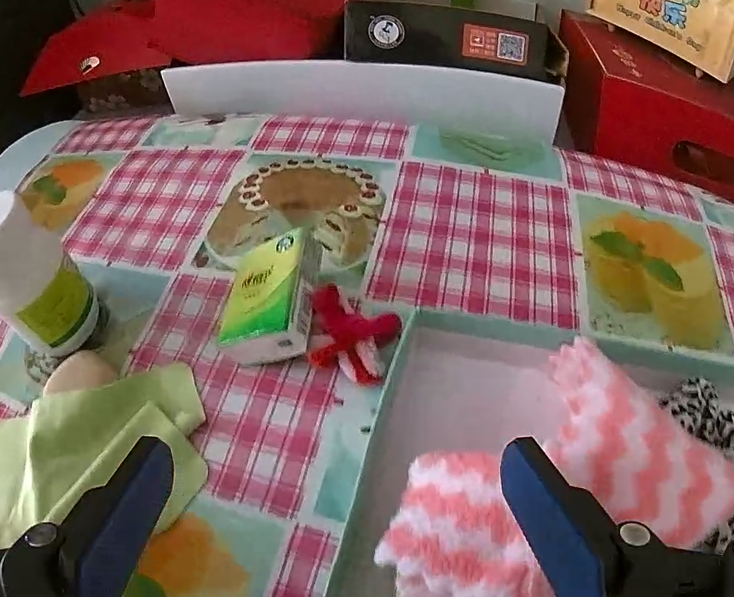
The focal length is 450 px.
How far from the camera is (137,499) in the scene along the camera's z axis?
0.082 metres

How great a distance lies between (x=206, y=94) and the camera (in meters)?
0.416

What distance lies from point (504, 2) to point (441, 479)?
24.91 inches

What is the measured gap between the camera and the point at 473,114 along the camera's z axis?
0.367 m

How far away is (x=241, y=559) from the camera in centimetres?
16.6

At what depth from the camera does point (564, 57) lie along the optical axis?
1.091ft

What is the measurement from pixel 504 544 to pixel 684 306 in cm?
20.7

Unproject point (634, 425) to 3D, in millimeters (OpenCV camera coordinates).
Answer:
(85, 38, 119)

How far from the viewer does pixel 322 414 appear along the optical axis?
0.208 metres

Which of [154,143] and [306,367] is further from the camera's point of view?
[154,143]

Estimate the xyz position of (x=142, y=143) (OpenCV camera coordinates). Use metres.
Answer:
(-0.204, -0.146, 0.359)

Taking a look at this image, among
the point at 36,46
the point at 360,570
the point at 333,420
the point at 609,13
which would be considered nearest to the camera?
the point at 360,570

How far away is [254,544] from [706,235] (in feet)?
1.180

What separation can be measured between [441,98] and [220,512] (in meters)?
0.356

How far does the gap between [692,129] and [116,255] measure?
528 millimetres

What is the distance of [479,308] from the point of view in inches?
9.44

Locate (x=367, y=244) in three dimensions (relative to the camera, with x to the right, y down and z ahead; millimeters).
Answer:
(0, -33, 272)

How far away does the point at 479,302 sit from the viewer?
0.794 feet

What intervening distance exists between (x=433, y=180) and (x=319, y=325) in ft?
0.474

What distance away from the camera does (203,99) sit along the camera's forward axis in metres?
0.421

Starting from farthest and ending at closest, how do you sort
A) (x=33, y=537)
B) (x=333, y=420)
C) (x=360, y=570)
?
(x=333, y=420), (x=360, y=570), (x=33, y=537)

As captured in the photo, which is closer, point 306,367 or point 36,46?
point 306,367

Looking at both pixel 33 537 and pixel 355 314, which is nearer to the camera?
pixel 33 537
